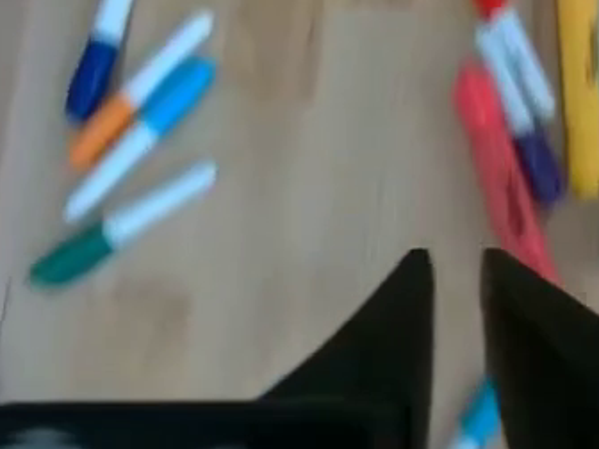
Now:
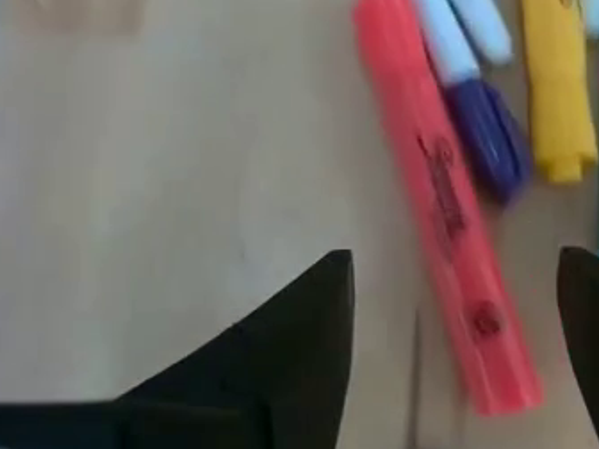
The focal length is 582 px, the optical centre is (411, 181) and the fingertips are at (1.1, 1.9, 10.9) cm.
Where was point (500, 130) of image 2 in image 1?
[548, 168]
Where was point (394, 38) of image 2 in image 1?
[481, 106]
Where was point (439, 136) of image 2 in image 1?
[510, 171]
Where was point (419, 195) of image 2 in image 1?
[496, 209]
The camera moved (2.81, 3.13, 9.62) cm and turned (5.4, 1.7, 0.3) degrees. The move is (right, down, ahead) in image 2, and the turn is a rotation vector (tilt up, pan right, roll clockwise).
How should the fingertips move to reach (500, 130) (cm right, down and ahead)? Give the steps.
Same point in image 1: (548, 168)
Lens distortion: small
Without the rotation = (548, 168) rotated by (-5.4, -1.7, -0.3) degrees = (530, 222)
Disparity in y = 222 − 130 = 92 px
Pixels from centre = 222 − 181 = 41 px
Depth = (focal length × move down − pixels from centre × move ahead) / disparity = (582 × 3.13 − 41 × 9.62) / 92 = (1821.66 − 394.42) / 92 = 1427.24 / 92 = 15.5 cm
Right of the camera = (x − centre x) × depth / focal length = (500 − 411) × 15.5 / 582 = 2.4 cm
Down from the camera = (y − centre y) × depth / focal length = (130 − 181) × 15.5 / 582 = -1.4 cm
From the fingertips = (right, down, depth) − fingertips = (2.4, -1.4, 15.5) − (1.1, 1.9, 10.9) = (1.3, -3.3, 4.6) cm
Would the fingertips close on that exact spot? no
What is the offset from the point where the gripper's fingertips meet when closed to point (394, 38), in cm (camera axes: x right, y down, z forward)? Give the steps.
Same point in image 1: (481, 106)
Lens distortion: small
Without the rotation = (481, 106) rotated by (-5.4, -1.7, -0.3) degrees = (463, 161)
Disparity in y = 161 − 38 = 123 px
Pixels from centre = 161 − 181 = -20 px
Depth = (focal length × move down − pixels from centre × move ahead) / disparity = (582 × 3.13 − (-20) × 9.62) / 123 = (1821.66 − (-192.4)) / 123 = 2014.06 / 123 = 16.4 cm
Right of the camera = (x − centre x) × depth / focal length = (394 − 411) × 16.4 / 582 = -0.5 cm
Down from the camera = (y − centre y) × depth / focal length = (38 − 181) × 16.4 / 582 = -4.0 cm
From the fingertips = (right, down, depth) − fingertips = (-0.5, -4.0, 16.4) − (1.1, 1.9, 10.9) = (-1.6, -5.9, 5.5) cm
Would the fingertips close on that exact spot? no
